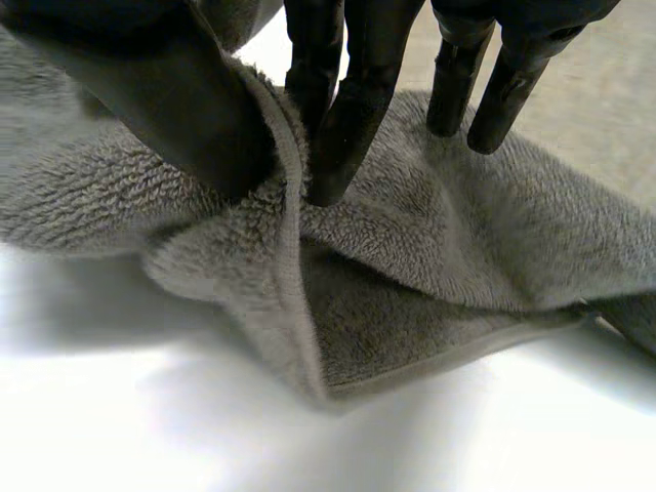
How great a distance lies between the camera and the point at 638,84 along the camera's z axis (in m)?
0.561

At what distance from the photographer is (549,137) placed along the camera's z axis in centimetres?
65.9

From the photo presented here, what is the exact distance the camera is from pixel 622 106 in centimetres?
57.8

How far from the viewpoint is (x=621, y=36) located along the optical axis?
56.8 cm

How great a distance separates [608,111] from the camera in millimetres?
592

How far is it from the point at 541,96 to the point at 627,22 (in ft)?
0.451

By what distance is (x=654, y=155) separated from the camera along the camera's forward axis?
1.830 feet

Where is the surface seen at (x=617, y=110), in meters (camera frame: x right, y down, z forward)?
(0.428, -0.194, 0.584)

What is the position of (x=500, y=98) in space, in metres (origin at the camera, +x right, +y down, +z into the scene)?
(0.060, -0.049, 0.137)

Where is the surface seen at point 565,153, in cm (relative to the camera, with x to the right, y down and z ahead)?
(38.8, -14.4, 64.5)

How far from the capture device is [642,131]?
1.855 feet

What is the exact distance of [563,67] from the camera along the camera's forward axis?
63.0cm

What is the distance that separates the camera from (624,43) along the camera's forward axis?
56.7 cm
